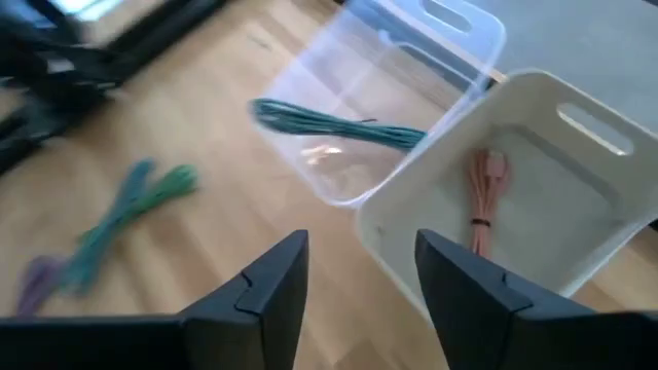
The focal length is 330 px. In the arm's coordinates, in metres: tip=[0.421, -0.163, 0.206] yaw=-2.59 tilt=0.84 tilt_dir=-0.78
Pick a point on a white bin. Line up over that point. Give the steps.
White bin: pixel (412, 215)
Where the gripper would land: (409, 305)
Error right in the picture ~ 0.011 m
Error up in the picture ~ 0.080 m
Picture right, in the arm's axes = (cos(yaw), sin(yaw)) = (cos(-2.59), sin(-2.59)) = (-0.852, -0.524)
Picture up, in the arm's axes = (-sin(yaw), cos(yaw)) = (0.524, -0.852)
Move = error right * picture right + error up * picture up = 0.011 * (-0.852, -0.524) + 0.080 * (0.524, -0.852) = (0.033, -0.074) m
Target = tip + move = (0.421, -0.163) + (0.033, -0.074) = (0.454, -0.237) m
Length of the move = sqrt(0.033**2 + (-0.074)**2) = 0.081 m
Lined up already (within 0.02 m)? 0.081 >= 0.02, so no
